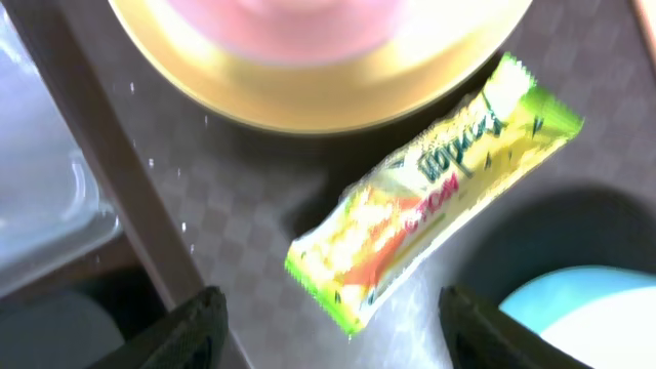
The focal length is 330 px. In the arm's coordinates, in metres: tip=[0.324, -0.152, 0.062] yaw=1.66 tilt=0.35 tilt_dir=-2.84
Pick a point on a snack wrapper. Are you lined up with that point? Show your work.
Snack wrapper: at (434, 183)
Spot straight below the gripper: (337, 247)
Error right in the image ≈ 0.042 m
Error up in the image ≈ 0.029 m
Image right, in the arm's axes = (cos(yaw), sin(yaw)) = (cos(1.66), sin(1.66)) = (-0.089, 0.996)
Image up, in the arm's axes = (-sin(yaw), cos(yaw)) = (-0.996, -0.089)
Move = error right · image right + error up · image up = 0.042 · (-0.089, 0.996) + 0.029 · (-0.996, -0.089) = (-0.033, 0.039) m
Goal = tip + move = (0.324, -0.152) + (-0.033, 0.039) = (0.291, -0.113) m
Length of the move = √((-0.033)² + 0.039²) = 0.051 m
Lined up (within 0.02 m)? 0.051 ≥ 0.02, so no
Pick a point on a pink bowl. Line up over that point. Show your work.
Pink bowl: at (288, 32)
Spot straight below the gripper: (337, 247)
Error right in the image ≈ -0.023 m
Error up in the image ≈ 0.094 m
Image right, in the arm's axes = (cos(yaw), sin(yaw)) = (cos(1.66), sin(1.66)) = (-0.089, 0.996)
Image up, in the arm's axes = (-sin(yaw), cos(yaw)) = (-0.996, -0.089)
Move = error right · image right + error up · image up = -0.023 · (-0.089, 0.996) + 0.094 · (-0.996, -0.089) = (-0.092, -0.031) m
Goal = tip + move = (0.324, -0.152) + (-0.092, -0.031) = (0.232, -0.183) m
Length of the move = √((-0.092)² + (-0.031)²) = 0.097 m
Lined up before moving (within 0.02 m)? 0.097 ≥ 0.02, so no
